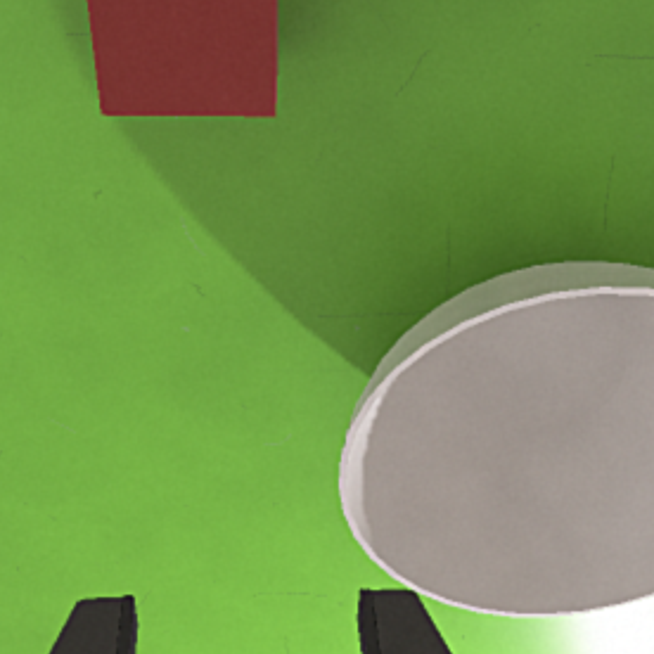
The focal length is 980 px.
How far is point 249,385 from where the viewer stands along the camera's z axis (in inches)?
18.39

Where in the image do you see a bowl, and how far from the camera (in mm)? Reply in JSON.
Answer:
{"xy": [574, 441], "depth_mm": 486}

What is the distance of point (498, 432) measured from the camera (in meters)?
0.483

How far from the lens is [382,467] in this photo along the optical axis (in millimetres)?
455

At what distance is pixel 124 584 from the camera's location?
55.6 cm

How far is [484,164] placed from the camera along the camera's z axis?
0.399 m

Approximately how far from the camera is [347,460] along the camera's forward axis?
1.318 feet

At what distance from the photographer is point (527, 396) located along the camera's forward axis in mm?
470

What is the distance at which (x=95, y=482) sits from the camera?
0.505 metres
